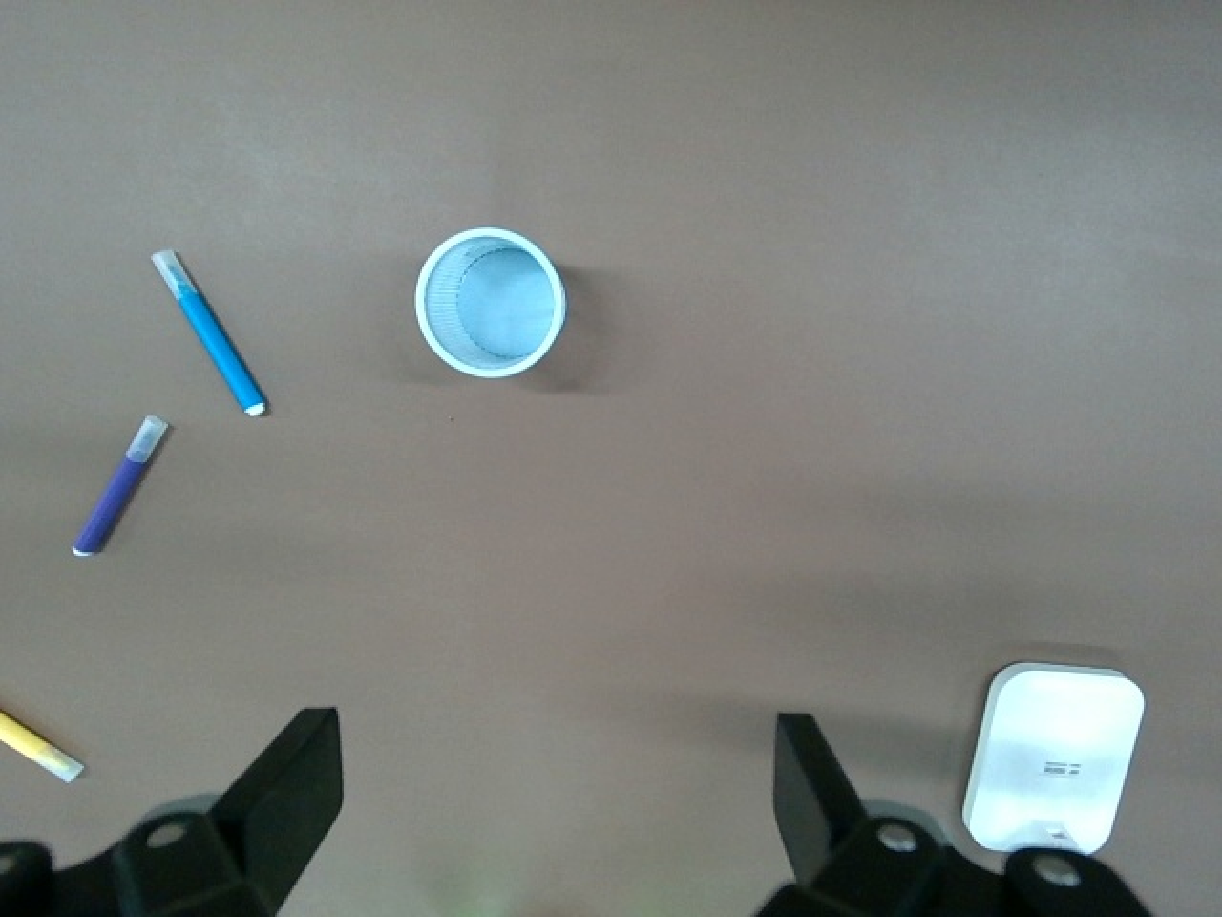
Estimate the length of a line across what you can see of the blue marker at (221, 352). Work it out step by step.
Real size: about 13.6 cm
Edges: (160, 252), (259, 413)
Size in the image = sqrt((259 - 160)^2 + (413 - 252)^2) = 189 px
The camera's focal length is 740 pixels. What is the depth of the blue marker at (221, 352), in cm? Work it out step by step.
Depth = focal length * real size / size in the image = 740 * 13.6 / 189 = 53.2 cm
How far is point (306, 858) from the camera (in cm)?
13.2
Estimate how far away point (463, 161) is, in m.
0.526
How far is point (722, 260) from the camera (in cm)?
53.7
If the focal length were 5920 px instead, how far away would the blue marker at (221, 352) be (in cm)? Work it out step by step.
Depth = focal length * real size / size in the image = 5920 * 13.6 / 189 = 426.0 cm
